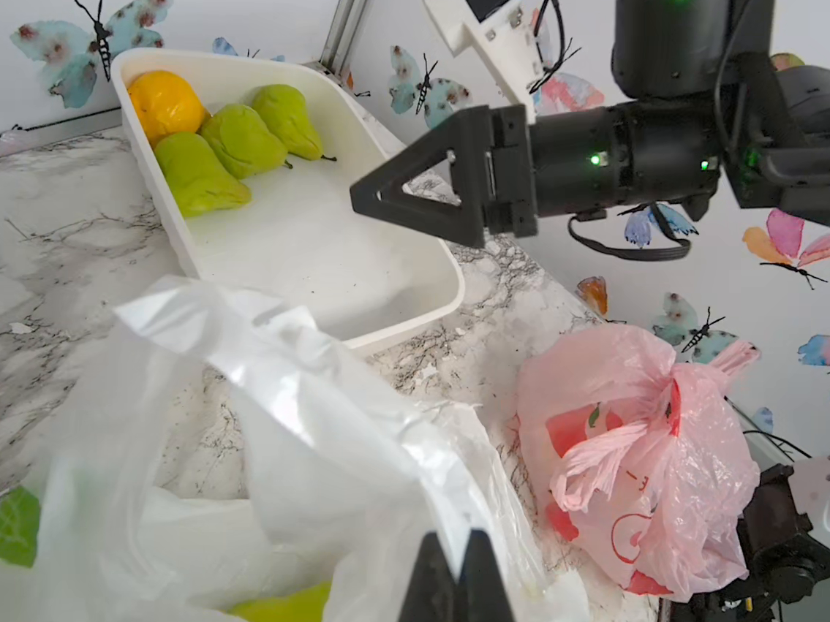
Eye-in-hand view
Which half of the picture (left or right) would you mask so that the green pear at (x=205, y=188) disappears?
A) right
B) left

B

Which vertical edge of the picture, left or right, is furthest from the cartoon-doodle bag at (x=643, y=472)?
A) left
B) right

A

